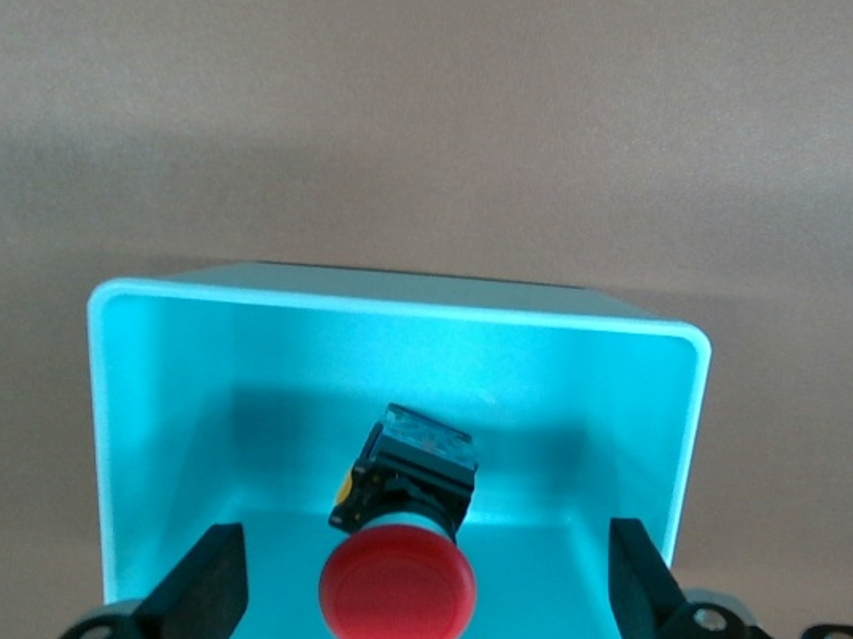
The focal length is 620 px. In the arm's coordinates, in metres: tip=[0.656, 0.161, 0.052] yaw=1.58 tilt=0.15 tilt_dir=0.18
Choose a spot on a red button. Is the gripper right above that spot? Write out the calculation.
Red button: pixel (398, 590)
Spot straight below the gripper: (430, 535)
Error right in the picture ≈ -0.007 m
Error up in the picture ≈ -0.002 m
Picture right, in the arm's axes = (cos(yaw), sin(yaw)) = (cos(1.58), sin(1.58)) = (-0.009, 1.000)
Picture up, in the arm's axes = (-sin(yaw), cos(yaw)) = (-1.000, -0.009)
Move = error right × picture right + error up × picture up = -0.007 × (-0.009, 1.000) + (-0.002) × (-1.000, -0.009) = (0.002, -0.007) m
New position = tip + move = (0.656, 0.161) + (0.002, -0.007) = (0.658, 0.154) m
Length of the move = √(0.002² + (-0.007)²) = 0.007 m
Lined up (within 0.02 m)? 0.007 < 0.02, so yes
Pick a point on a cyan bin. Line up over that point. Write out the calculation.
Cyan bin: pixel (385, 296)
Spot straight below the gripper: (430, 535)
Error right in the picture ≈ -0.009 m
Error up in the picture ≈ 0.065 m
Picture right, in the arm's axes = (cos(yaw), sin(yaw)) = (cos(1.58), sin(1.58)) = (-0.009, 1.000)
Picture up, in the arm's axes = (-sin(yaw), cos(yaw)) = (-1.000, -0.009)
Move = error right × picture right + error up × picture up = -0.009 × (-0.009, 1.000) + 0.065 × (-1.000, -0.009) = (-0.065, -0.010) m
New position = tip + move = (0.656, 0.161) + (-0.065, -0.010) = (0.591, 0.151) m
Length of the move = √((-0.065)² + (-0.010)²) = 0.066 m
Lined up already (within 0.02 m)? 0.066 ≥ 0.02, so no
